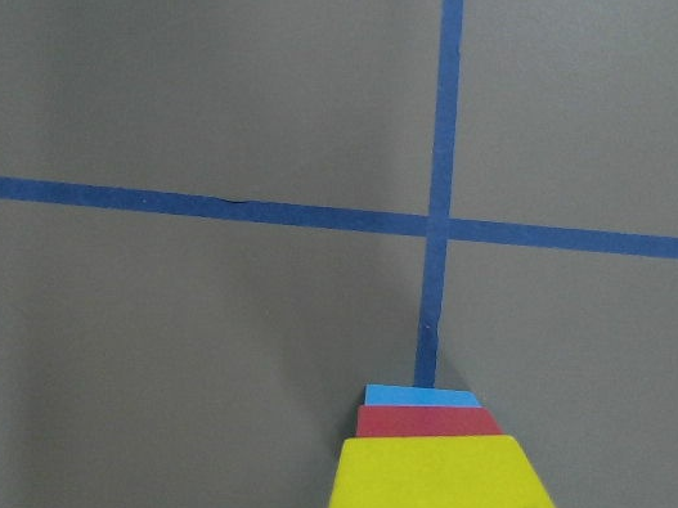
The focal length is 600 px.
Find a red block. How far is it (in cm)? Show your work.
Position in the image: (381, 421)
Opposite edges: (358, 421), (494, 421)
Size in pixels = 494 - 358 = 136 px
Real size ≈ 5.1 cm
Distance from the camera = focal length · real size / size in pixels = 600 · 5.1 / 136 = 22.5 cm
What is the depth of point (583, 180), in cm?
28.3
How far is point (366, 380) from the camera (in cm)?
28.0
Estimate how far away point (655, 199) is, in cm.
28.4
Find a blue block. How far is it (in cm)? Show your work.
Position in the image: (377, 395)
Opposite edges: (366, 394), (475, 398)
Size in pixels = √((475 - 366)² + (398 - 394)²) = 109 px
Real size ≈ 4.9 cm
Distance from the camera = focal length · real size / size in pixels = 600 · 4.9 / 109 = 27.0 cm
